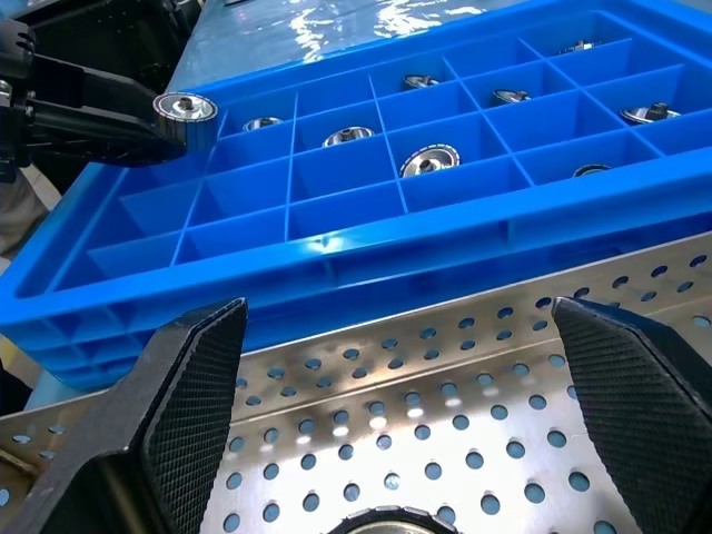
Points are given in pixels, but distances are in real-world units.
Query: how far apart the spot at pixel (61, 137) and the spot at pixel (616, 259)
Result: Going straight from the spot at pixel (61, 137) to the spot at pixel (616, 259) covers 23.6 cm.
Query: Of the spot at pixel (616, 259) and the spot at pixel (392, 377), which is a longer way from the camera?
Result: Between the spot at pixel (616, 259) and the spot at pixel (392, 377), the object deeper in the scene is the spot at pixel (392, 377).
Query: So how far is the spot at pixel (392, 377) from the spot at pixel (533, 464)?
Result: Measured in 3D, the distance from the spot at pixel (392, 377) to the spot at pixel (533, 464) is 5.9 cm.
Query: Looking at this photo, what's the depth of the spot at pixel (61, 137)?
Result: The camera is separated from the spot at pixel (61, 137) by 20.1 cm.
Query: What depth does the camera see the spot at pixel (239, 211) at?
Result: From the viewpoint of this photo, the spot at pixel (239, 211) is 25.6 cm away.
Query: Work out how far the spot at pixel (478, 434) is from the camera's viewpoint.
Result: In this image, the depth of the spot at pixel (478, 434) is roughly 15.7 cm.
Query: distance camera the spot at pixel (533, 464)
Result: The distance from the camera to the spot at pixel (533, 464) is 14.5 cm.
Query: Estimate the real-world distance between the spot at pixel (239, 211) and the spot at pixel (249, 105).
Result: The direct distance between the spot at pixel (239, 211) and the spot at pixel (249, 105) works out to 9.5 cm.
